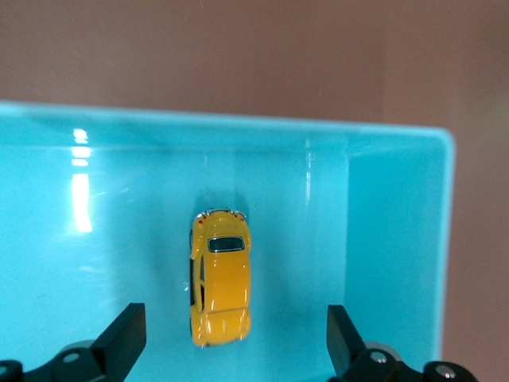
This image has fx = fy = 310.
the yellow beetle car overall length: 9 cm
the yellow beetle car breadth: 4 cm
farther item, the yellow beetle car vs the teal bin: The teal bin
